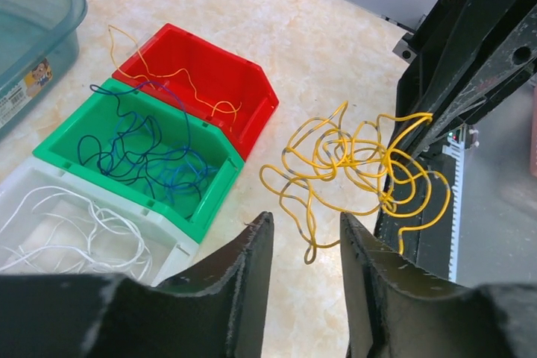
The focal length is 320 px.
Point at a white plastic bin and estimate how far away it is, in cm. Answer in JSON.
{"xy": [171, 246], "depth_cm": 35.8}
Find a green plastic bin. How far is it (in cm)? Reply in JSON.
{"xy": [92, 121], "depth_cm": 35.5}
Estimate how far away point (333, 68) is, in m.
0.596
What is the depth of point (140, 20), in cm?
52.3
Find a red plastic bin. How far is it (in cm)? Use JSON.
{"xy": [229, 78], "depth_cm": 46.5}
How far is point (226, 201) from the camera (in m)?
0.426
